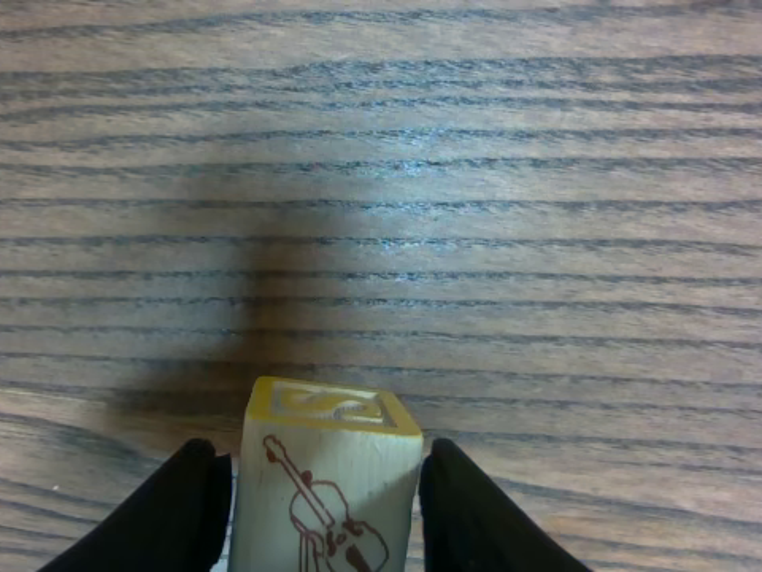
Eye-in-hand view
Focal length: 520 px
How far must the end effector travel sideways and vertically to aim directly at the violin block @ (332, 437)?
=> 0.5 cm right, 1.3 cm up
